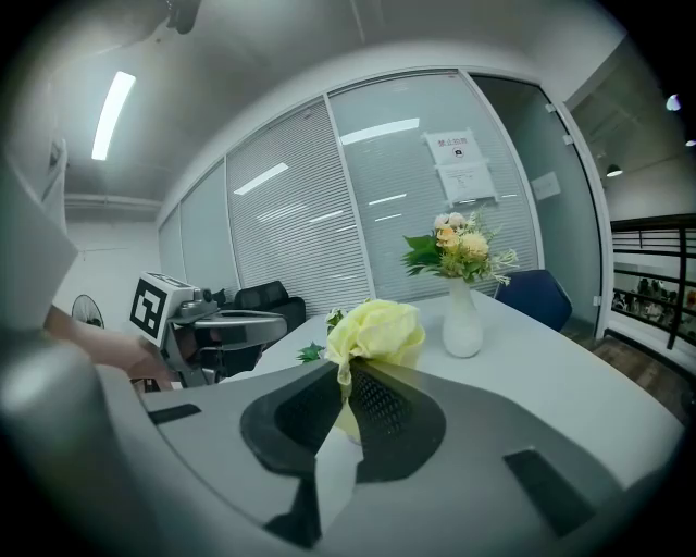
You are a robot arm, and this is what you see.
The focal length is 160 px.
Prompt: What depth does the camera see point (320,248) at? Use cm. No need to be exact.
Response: 104cm

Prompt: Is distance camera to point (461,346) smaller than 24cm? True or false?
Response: false

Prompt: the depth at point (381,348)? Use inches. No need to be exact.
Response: 4in

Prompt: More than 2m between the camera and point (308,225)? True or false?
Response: false

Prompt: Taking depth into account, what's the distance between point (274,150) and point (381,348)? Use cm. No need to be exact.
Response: 155cm

